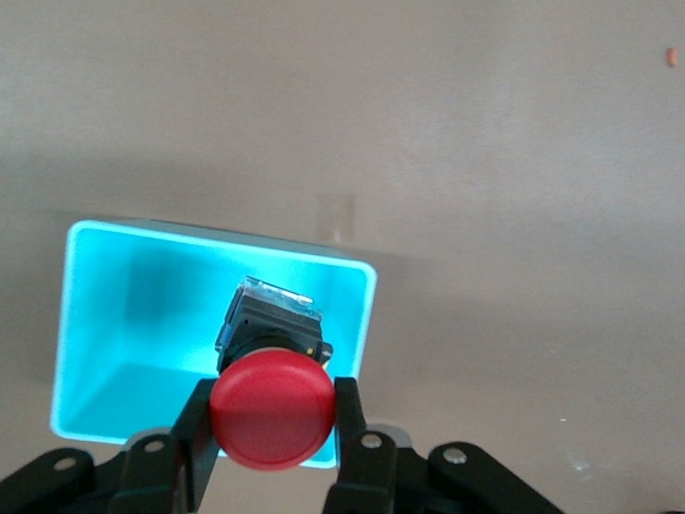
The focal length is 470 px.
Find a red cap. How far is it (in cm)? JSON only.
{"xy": [274, 398], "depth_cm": 13.6}
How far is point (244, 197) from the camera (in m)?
0.282
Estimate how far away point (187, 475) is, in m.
0.121
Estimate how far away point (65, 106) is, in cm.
26.9
